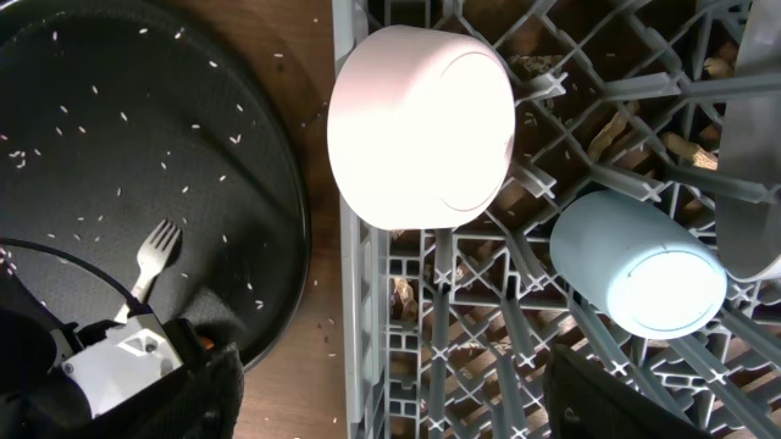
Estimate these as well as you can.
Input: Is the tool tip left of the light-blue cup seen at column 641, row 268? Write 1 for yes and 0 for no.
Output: 1
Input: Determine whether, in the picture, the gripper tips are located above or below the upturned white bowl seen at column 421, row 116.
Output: In the picture, the gripper tips are below the upturned white bowl seen at column 421, row 116.
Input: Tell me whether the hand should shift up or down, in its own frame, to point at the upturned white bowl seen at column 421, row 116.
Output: The gripper should go up.
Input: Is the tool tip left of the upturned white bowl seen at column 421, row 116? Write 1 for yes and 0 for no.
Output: 1
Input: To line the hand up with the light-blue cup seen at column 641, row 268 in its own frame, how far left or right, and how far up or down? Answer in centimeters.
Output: Shift 12.7 cm right and 3.3 cm down.
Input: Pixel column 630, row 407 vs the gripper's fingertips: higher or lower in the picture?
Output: In the picture, pixel column 630, row 407 appears lower than the gripper's fingertips.
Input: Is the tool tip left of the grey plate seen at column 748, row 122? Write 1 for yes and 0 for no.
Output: 1
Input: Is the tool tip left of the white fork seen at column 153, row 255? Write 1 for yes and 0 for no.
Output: 0
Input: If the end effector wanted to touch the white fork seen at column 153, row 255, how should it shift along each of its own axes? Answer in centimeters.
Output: The gripper should go 21.2 cm left, 10.6 cm down and 23.5 cm forward.
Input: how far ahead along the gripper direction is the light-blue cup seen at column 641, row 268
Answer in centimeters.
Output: That'd be 9.8 cm.
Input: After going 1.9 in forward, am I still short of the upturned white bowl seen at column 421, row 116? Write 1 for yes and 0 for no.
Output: 1
